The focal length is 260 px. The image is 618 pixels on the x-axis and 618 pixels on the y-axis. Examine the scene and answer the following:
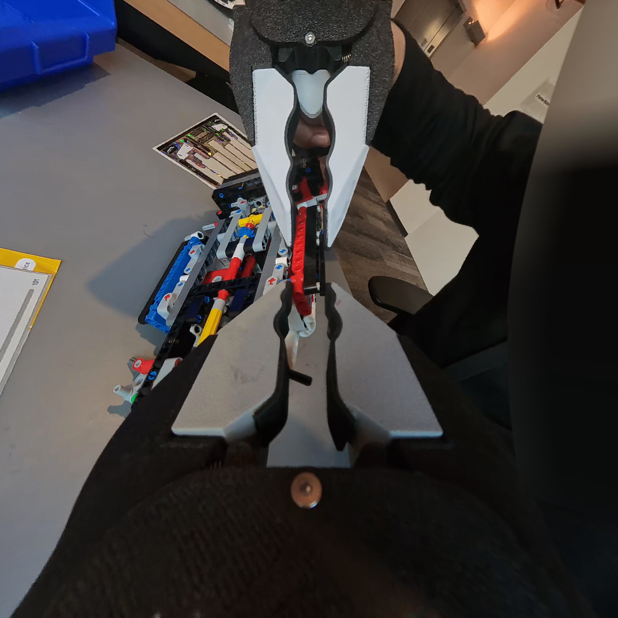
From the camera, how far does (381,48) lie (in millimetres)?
144

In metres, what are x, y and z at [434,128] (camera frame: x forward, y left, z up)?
(0.298, -0.144, 0.207)

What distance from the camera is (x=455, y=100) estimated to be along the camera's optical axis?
290 millimetres

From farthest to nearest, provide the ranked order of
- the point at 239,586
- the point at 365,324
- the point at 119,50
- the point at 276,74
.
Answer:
the point at 119,50, the point at 276,74, the point at 365,324, the point at 239,586

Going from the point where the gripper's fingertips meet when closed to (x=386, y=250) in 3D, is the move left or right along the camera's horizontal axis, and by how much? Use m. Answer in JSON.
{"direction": "right", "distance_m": 0.729}

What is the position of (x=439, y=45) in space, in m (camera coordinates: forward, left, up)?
(4.266, -2.148, 4.340)

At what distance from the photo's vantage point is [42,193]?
0.20m

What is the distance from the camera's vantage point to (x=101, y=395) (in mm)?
160

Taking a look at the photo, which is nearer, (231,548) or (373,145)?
(231,548)

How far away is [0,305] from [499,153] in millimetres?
467

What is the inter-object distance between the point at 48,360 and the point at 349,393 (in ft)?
0.61

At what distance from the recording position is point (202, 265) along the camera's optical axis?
201 millimetres

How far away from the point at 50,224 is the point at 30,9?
0.30m

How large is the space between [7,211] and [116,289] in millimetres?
85

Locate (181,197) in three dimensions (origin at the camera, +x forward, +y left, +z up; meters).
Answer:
(0.288, 0.141, 0.124)

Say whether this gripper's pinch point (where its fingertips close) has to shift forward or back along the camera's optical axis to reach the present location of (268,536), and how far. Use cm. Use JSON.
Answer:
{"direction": "back", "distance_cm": 10.8}

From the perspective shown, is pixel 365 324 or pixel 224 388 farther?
pixel 365 324

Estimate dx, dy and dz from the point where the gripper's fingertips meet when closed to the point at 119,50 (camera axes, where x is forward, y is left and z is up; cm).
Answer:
(21.6, 26.8, 35.3)

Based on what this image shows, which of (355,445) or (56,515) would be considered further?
(56,515)

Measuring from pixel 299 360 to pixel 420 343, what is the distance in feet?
0.60

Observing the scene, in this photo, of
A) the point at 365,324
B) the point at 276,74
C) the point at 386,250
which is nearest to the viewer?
the point at 365,324

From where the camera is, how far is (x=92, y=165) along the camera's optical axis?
0.24 metres

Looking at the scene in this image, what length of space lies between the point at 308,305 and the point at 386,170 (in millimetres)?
4005

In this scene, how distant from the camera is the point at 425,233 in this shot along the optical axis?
2.68m

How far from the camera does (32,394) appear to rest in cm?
14.3

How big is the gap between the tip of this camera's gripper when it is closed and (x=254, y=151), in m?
0.09

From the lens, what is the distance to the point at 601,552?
177 mm
